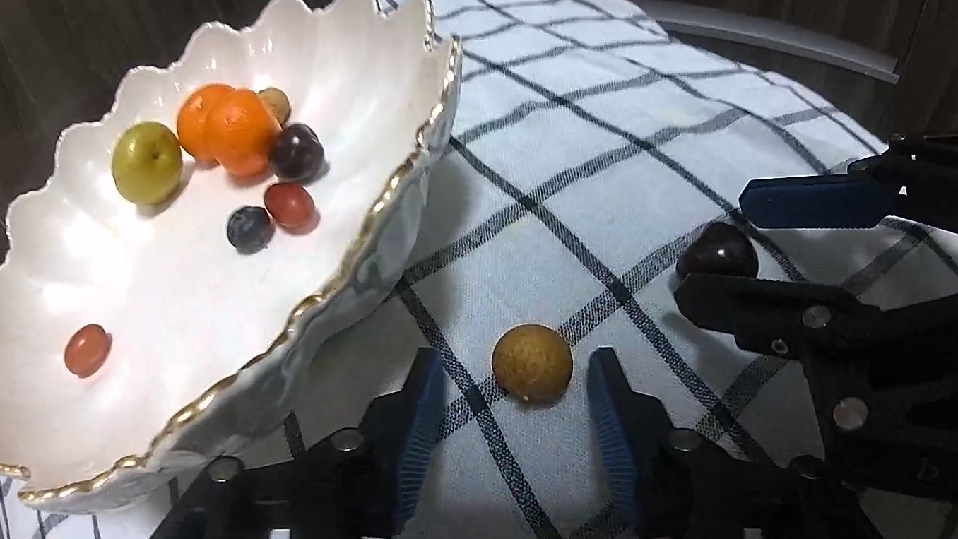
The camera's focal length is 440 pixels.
If the camera rolled a half turn around its lens axis, which side of the image would the dark plum be on, left or right? -> Left
If a line-scan sensor read this frame column by column starting from the left edge, which would it capture first, the green fruit seen at (146, 162) or the small tan fruit seen at (533, 362)? -> The green fruit
Would the dark plum be cut away before the middle if you cropped the photo bit by bit from its right side? -> Yes
If you stood beside the camera facing the same way as the lens, which side is the green fruit seen at (146, 162) on, left or right? -> Left
Suppose the small tan fruit seen at (533, 362) and the green fruit seen at (146, 162) were aligned directly in front of the lens, one behind the other. Which would be hidden, the small tan fruit seen at (533, 362) or the green fruit seen at (146, 162)? -> The green fruit
